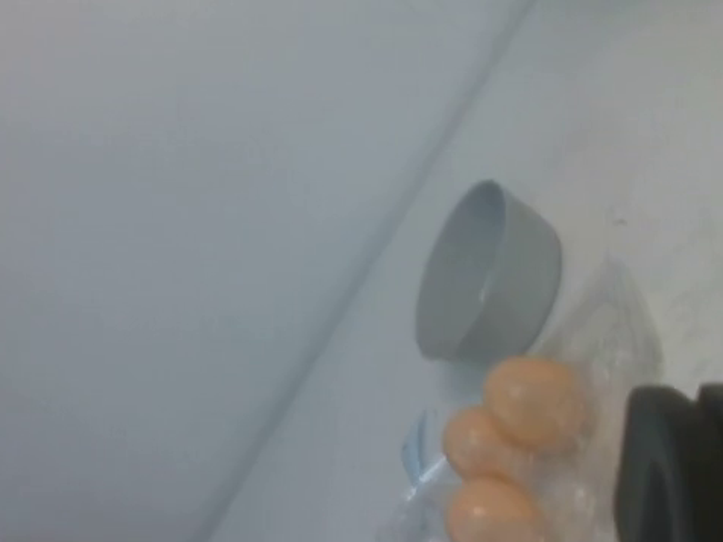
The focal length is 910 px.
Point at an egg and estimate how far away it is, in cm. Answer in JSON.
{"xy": [533, 395], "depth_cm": 46.4}
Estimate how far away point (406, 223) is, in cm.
88.0
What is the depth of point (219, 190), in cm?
89.0
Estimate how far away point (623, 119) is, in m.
0.543
